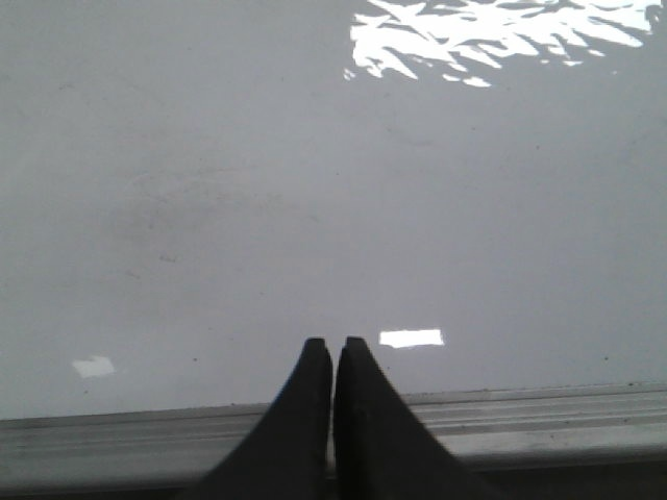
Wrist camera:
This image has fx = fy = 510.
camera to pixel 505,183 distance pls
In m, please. 0.165 m
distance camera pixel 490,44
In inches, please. 6.7 in
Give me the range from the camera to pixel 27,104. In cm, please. 16.9 cm
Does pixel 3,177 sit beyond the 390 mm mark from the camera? no
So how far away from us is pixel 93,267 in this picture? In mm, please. 166 mm
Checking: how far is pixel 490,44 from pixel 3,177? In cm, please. 16.4 cm
